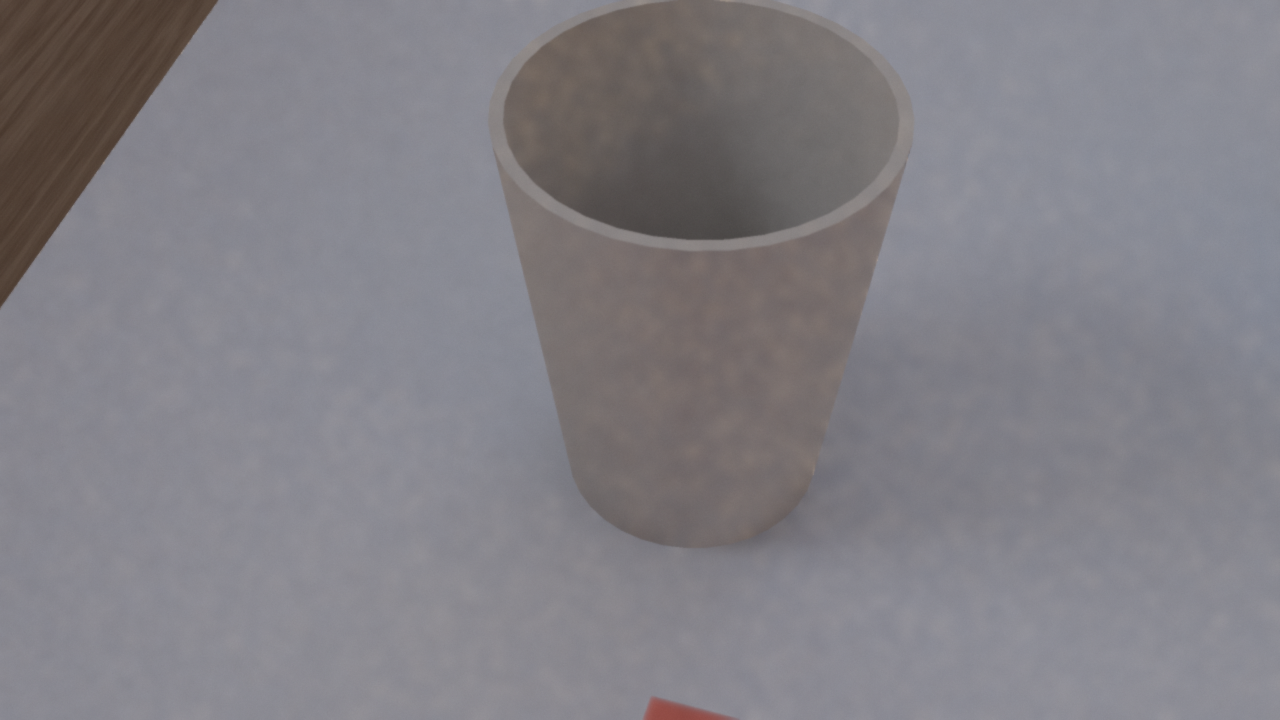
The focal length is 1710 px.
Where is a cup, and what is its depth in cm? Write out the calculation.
Pixel: (698, 327)
Endpoints: (508, 210), (860, 315)
Apparent size = √((860 - 508)² + (315 - 210)²) = 367 px
True size ≈ 7.6 cm
Distance from the camera = focal length × true size / apparent size = 1710 × 7.6 / 367 = 35.4 cm
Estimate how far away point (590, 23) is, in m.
0.366
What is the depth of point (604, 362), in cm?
34.8
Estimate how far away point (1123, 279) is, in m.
0.458
